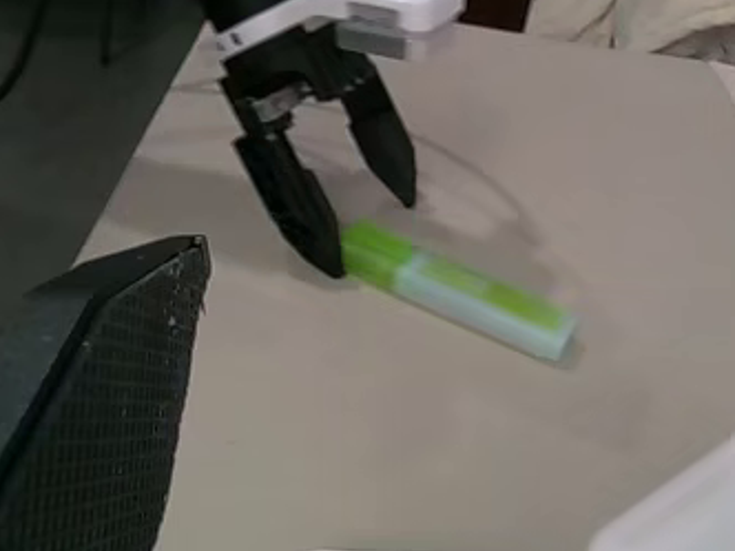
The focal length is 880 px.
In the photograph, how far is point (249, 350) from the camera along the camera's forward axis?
1.128 ft

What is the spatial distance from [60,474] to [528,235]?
0.387 m

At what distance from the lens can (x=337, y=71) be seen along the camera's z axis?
0.358 metres

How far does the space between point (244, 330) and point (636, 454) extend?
159mm

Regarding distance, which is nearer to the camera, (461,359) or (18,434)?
(18,434)

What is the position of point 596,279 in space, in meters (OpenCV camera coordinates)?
(0.111, 0.002, 0.416)

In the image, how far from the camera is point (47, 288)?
3.21 inches

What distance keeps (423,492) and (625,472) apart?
77mm

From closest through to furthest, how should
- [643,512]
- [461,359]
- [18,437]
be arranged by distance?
1. [18,437]
2. [643,512]
3. [461,359]

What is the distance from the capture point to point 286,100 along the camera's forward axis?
37.0 cm

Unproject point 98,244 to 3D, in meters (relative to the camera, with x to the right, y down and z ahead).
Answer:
(-0.113, -0.014, 0.377)

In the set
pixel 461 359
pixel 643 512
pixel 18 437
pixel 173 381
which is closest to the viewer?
pixel 18 437

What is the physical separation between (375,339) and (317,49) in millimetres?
121

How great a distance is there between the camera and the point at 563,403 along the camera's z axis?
0.344 meters

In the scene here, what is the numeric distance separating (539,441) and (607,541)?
0.082m

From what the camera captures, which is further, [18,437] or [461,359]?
[461,359]

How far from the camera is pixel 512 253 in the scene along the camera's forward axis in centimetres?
42.4

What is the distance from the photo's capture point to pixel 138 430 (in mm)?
83

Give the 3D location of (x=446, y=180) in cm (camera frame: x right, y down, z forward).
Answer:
(4.3, -5.2, 47.0)

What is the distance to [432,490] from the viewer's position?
0.991 ft

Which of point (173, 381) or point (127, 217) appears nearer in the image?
point (173, 381)

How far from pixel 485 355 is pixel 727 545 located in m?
0.154

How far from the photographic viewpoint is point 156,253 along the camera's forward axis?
0.096 m
